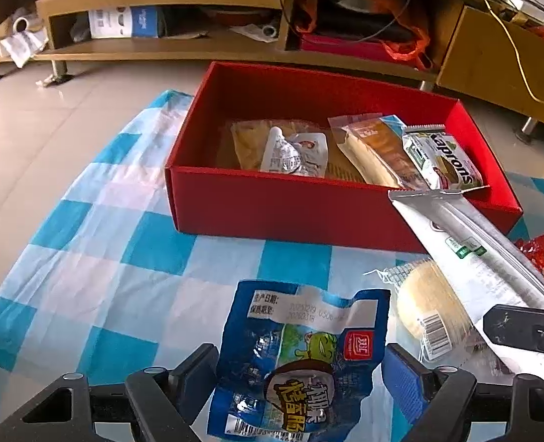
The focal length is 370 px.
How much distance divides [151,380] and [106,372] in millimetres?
164

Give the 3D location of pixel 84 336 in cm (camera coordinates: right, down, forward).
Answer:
(-13.8, 7.9, 23.7)

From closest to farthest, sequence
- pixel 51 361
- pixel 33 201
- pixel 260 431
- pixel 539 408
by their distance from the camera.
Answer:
pixel 539 408
pixel 260 431
pixel 51 361
pixel 33 201

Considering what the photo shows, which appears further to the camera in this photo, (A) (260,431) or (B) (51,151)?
(B) (51,151)

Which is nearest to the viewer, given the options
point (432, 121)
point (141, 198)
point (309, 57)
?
point (141, 198)

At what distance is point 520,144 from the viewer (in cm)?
97.4

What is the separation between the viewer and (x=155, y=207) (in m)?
0.321

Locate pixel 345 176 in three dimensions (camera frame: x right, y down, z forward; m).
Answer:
(0.073, -0.045, 0.365)

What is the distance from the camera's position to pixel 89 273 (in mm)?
272

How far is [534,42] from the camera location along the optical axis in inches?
26.62

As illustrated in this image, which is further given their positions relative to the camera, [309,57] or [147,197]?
[309,57]

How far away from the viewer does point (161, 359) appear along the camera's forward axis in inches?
9.16

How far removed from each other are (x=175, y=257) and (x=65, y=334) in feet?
0.348

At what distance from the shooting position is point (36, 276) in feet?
0.875

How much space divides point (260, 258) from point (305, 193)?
0.065 metres

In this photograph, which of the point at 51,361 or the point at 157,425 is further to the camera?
the point at 51,361

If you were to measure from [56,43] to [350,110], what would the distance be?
99.8 cm

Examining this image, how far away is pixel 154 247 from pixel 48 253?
3.94 inches

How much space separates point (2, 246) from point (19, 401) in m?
0.552

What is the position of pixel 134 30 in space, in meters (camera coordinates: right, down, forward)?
(-0.397, -0.552, 0.919)

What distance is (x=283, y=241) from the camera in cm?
30.5

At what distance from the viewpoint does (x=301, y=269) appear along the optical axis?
288mm

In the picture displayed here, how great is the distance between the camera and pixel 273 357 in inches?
5.07
